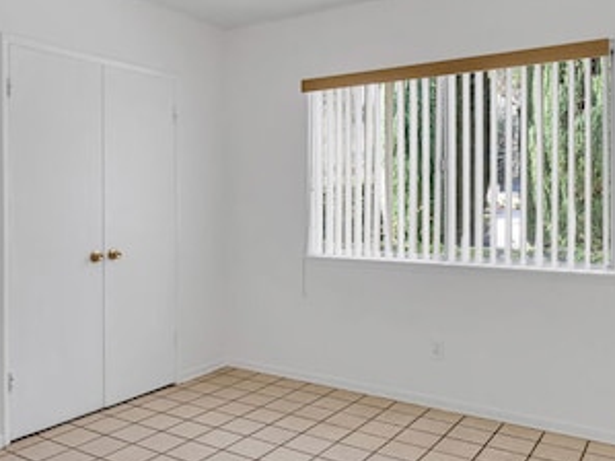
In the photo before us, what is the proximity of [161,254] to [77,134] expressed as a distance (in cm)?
104

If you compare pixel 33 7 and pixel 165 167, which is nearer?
pixel 33 7

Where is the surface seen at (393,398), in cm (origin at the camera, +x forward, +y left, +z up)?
(411, -53, -106)

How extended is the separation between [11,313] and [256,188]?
6.55 ft

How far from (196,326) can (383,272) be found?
144cm

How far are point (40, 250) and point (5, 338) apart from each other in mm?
510

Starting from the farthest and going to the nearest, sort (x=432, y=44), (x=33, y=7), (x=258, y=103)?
1. (x=258, y=103)
2. (x=432, y=44)
3. (x=33, y=7)

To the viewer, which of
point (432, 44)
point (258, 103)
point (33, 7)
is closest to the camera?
point (33, 7)

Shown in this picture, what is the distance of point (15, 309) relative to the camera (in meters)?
3.26

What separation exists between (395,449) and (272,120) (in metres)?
2.40

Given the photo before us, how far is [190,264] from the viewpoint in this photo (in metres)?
4.51

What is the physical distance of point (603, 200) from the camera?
348cm

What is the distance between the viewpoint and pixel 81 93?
11.9ft

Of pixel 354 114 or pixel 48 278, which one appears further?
pixel 354 114

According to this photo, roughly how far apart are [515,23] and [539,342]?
1777 millimetres

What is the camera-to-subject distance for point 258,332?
4.68 meters

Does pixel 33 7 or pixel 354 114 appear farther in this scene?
pixel 354 114

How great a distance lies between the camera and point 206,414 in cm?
376

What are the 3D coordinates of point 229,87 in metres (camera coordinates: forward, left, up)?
(4.78, 0.61, 1.09)

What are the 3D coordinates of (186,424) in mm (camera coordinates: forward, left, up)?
(3587, 706, -1111)

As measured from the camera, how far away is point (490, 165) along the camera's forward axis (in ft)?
12.3

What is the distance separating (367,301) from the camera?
421 centimetres

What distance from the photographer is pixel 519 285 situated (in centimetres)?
368
